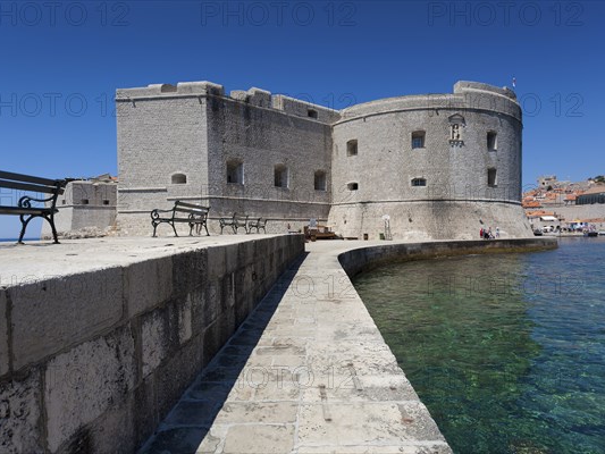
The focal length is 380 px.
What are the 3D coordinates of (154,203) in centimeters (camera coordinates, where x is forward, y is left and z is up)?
(1764, 680, 108)

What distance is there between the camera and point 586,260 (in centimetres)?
1537

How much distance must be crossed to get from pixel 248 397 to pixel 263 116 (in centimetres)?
1910

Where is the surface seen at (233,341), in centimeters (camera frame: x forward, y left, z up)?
(309, 56, -93)

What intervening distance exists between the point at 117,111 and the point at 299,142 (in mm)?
9168

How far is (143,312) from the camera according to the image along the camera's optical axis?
1684 millimetres

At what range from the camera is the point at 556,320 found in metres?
6.15

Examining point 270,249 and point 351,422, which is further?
point 270,249

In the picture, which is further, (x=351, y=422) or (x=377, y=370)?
(x=377, y=370)

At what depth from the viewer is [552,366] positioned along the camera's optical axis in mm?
4306

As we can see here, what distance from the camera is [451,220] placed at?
20344mm

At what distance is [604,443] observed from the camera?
2.94m

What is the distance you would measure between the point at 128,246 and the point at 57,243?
106 centimetres

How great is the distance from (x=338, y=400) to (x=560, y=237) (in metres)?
45.5

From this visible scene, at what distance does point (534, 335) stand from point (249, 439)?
16.9 ft

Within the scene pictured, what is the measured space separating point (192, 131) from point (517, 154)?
18591mm

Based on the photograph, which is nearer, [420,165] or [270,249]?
[270,249]

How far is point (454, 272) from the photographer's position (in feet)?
37.9

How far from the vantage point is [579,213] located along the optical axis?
1985 inches

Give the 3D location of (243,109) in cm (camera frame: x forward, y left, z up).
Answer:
(1902, 295, 589)

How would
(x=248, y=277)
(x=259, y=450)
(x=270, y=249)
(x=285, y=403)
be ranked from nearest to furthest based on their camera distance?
(x=259, y=450)
(x=285, y=403)
(x=248, y=277)
(x=270, y=249)

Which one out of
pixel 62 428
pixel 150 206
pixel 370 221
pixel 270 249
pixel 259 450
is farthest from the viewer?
pixel 370 221

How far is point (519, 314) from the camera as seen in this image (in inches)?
254
